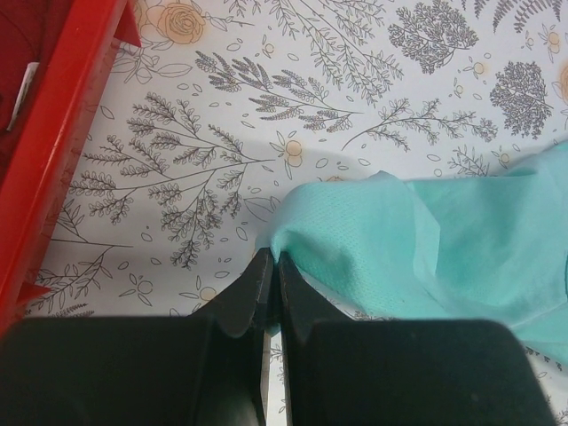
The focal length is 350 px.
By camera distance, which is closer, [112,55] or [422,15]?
[112,55]

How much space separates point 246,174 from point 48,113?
0.377ft

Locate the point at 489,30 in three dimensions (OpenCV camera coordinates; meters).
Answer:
(0.165, -0.145, 0.268)

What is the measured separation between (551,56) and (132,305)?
1.202 feet

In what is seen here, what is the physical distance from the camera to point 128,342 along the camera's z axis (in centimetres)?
3.2

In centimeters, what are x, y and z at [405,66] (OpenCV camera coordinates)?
(9.2, -10.8, 24.9)

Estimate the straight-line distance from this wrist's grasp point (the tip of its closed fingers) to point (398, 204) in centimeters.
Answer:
7.5

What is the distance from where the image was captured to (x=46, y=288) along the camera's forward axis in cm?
18.0

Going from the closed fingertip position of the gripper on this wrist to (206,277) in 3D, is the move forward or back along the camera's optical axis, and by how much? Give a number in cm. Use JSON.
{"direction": "forward", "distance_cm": 6.2}

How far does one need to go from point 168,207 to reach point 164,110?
0.193ft

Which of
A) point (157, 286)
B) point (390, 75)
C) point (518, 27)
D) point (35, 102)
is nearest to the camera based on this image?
point (35, 102)

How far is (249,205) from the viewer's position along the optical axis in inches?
8.65

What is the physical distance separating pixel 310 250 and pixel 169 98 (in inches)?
5.27

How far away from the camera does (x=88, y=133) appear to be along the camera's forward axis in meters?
0.198

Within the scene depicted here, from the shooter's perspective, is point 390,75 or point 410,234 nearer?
point 410,234

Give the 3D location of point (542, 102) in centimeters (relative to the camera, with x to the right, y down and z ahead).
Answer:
(21.4, -9.2, 27.7)

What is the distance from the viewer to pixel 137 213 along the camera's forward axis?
204 mm

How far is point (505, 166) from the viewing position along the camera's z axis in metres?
0.266

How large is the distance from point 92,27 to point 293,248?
0.378 feet

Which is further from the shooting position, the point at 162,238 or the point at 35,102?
the point at 162,238

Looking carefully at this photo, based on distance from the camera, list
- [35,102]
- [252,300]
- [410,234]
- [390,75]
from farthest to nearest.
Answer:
1. [390,75]
2. [410,234]
3. [35,102]
4. [252,300]

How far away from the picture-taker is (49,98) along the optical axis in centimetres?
12.5

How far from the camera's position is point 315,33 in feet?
0.770

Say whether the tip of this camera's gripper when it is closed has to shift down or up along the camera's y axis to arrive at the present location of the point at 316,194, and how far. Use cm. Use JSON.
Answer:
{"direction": "up", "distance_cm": 2.7}

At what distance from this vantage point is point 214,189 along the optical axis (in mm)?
215

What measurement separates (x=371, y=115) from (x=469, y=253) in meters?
0.111

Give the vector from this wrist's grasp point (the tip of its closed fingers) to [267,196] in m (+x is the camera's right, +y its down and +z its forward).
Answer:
(-0.005, -0.031, 0.073)
